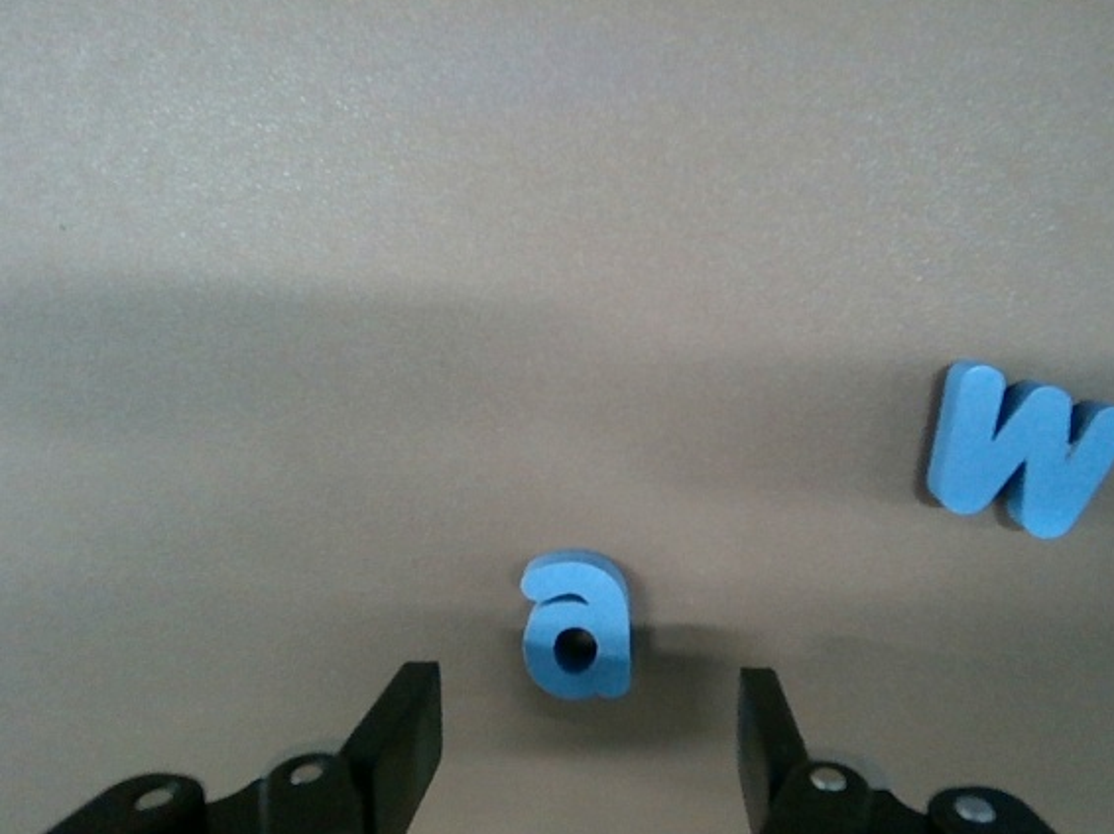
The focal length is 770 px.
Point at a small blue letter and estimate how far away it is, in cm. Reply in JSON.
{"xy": [579, 622], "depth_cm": 16.9}
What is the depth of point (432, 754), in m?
0.152
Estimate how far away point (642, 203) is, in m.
0.158
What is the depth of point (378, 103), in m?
0.154
